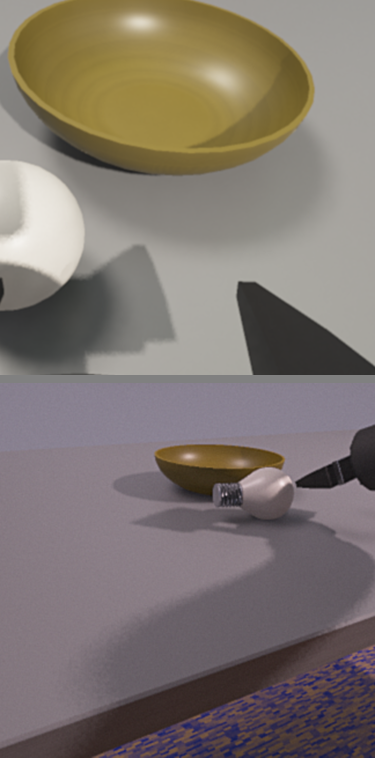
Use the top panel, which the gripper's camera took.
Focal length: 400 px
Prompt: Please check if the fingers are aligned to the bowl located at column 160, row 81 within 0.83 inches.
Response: nope

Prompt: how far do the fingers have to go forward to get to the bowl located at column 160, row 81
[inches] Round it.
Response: 8 inches

